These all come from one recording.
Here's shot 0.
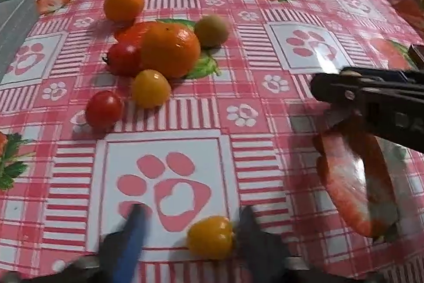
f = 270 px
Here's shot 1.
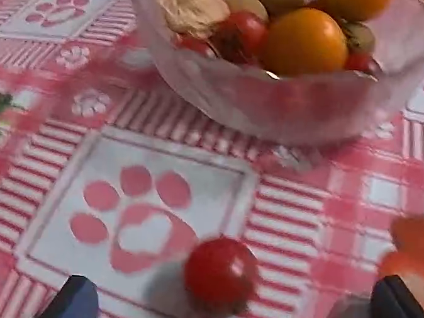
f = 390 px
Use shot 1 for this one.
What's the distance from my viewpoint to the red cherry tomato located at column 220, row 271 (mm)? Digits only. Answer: 105
